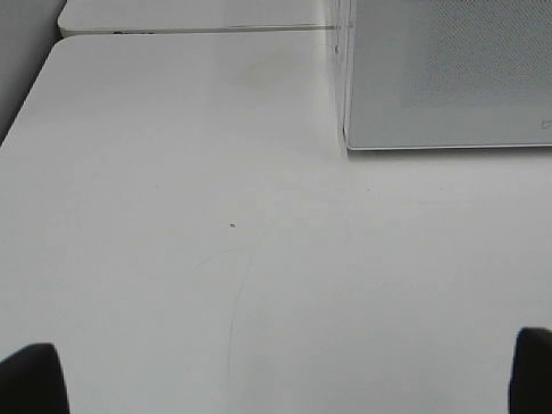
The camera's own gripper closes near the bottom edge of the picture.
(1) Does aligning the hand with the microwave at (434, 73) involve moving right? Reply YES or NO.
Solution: YES
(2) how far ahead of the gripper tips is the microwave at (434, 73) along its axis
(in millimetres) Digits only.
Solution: 385
